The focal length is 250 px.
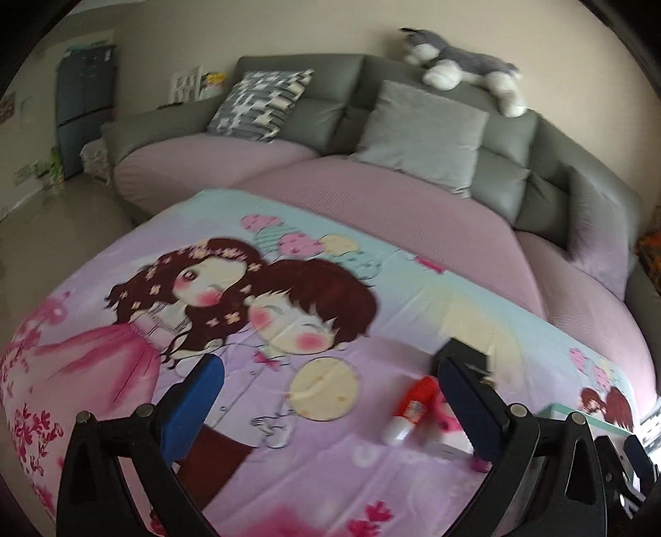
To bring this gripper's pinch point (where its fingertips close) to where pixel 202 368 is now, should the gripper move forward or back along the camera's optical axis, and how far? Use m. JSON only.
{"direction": "back", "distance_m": 0.040}

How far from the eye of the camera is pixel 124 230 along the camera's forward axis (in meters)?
0.93

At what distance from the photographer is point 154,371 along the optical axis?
0.18 metres

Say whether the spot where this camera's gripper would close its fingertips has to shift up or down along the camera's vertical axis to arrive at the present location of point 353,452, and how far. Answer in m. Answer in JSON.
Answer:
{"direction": "down", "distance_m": 0.101}

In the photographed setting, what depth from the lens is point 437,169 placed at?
2.252 ft

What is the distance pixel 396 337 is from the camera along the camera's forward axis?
263 mm

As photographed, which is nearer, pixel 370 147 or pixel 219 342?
pixel 219 342

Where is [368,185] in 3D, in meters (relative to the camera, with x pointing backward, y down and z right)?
(-0.600, -0.250, 0.098)

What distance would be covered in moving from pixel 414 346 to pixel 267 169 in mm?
613

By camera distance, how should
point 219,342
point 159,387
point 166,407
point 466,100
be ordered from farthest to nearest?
1. point 466,100
2. point 219,342
3. point 159,387
4. point 166,407

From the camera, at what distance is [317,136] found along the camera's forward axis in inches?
36.51

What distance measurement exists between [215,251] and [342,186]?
0.38 metres

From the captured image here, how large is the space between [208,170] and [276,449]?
28.14 inches

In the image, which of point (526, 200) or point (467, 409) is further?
point (526, 200)

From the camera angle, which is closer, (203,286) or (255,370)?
(255,370)

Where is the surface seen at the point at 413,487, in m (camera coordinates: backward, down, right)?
(-0.150, 0.166, 0.069)

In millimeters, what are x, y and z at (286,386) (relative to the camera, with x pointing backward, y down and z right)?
(-208, 89, -38)

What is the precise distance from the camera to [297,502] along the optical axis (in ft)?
0.44

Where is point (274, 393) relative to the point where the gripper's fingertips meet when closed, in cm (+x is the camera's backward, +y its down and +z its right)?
(-7.1, 5.9, -4.7)

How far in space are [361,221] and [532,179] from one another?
0.83 m

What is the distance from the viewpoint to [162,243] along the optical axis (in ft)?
1.03

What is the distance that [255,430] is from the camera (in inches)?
6.81

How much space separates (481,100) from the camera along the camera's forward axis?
659 mm

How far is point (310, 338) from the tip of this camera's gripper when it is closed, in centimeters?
11.9

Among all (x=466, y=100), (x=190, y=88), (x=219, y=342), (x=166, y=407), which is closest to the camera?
(x=166, y=407)

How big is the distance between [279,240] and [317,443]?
271 millimetres

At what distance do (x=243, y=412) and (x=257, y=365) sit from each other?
0.155ft
